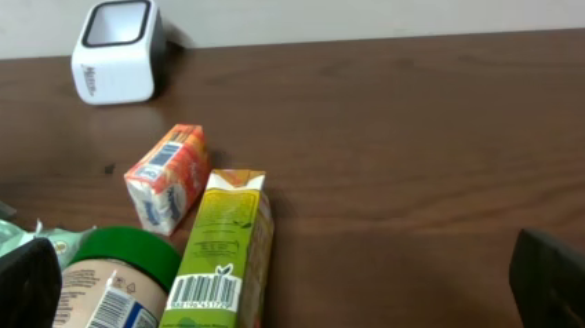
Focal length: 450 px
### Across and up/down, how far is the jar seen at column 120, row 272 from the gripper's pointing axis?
left by 7.9cm; down by 9.5cm

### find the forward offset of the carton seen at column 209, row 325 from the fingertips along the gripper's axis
7.2cm

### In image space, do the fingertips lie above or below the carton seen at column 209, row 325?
above

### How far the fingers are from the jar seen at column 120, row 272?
15.7cm

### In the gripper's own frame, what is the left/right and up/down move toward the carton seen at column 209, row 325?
left by 3.1cm; down by 10.2cm

